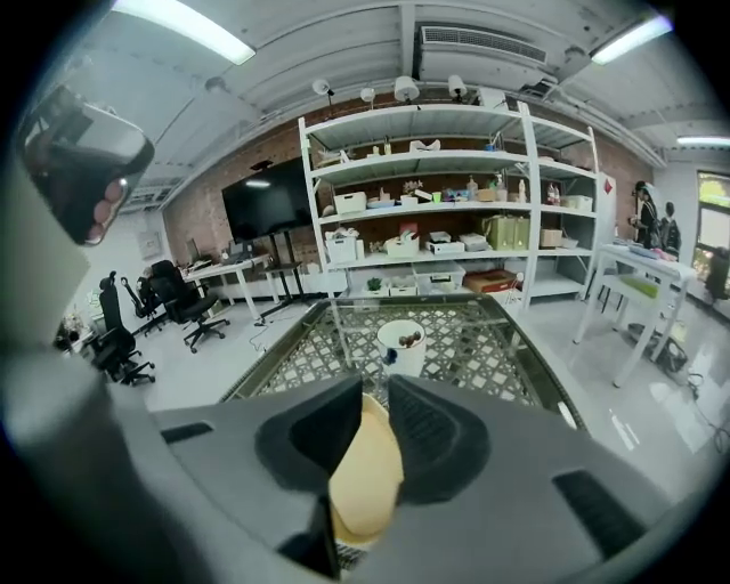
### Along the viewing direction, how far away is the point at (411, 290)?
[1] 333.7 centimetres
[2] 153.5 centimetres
[2]

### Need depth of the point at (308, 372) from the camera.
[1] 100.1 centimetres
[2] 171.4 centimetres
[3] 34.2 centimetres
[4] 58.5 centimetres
[3]

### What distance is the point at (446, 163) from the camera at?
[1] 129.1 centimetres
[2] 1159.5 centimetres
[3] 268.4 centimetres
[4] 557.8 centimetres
[1]

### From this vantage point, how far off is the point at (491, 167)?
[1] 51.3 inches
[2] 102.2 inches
[1]

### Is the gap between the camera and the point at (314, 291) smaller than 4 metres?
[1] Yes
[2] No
[1]

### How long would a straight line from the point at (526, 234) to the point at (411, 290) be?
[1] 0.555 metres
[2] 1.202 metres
[2]

